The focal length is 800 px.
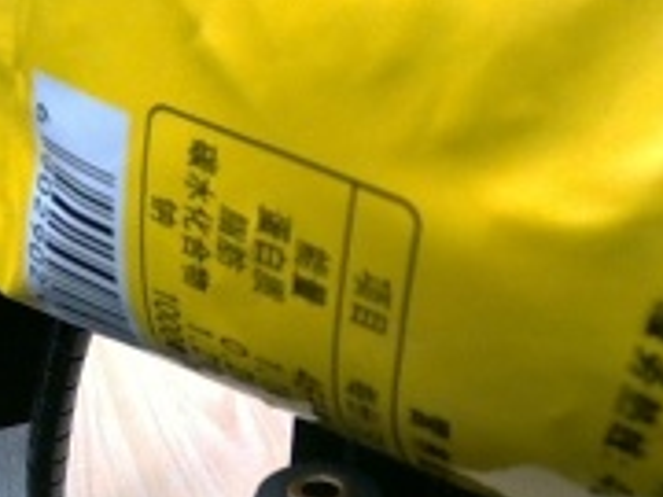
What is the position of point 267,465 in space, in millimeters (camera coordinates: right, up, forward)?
(-24, -82, 298)

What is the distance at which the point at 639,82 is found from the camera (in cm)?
5.0

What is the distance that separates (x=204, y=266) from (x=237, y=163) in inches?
0.40

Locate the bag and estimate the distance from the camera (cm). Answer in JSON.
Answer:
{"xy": [580, 138], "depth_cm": 5.2}

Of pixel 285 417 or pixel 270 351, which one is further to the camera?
pixel 285 417

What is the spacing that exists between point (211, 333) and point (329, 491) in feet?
0.061

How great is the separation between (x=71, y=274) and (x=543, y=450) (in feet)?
0.149

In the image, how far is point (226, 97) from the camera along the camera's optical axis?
0.202ft

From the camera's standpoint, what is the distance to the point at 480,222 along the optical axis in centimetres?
5.5

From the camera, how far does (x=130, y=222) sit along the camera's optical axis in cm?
6.9

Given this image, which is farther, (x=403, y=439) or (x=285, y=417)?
(x=285, y=417)

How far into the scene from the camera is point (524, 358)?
56mm

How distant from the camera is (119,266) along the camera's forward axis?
7.2cm

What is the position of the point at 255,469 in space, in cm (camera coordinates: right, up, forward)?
(-2.8, -8.4, 29.7)

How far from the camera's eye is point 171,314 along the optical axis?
7.2 cm

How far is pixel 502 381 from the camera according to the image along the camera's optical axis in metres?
0.058

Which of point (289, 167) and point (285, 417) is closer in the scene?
point (289, 167)

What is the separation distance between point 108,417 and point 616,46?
0.317 meters
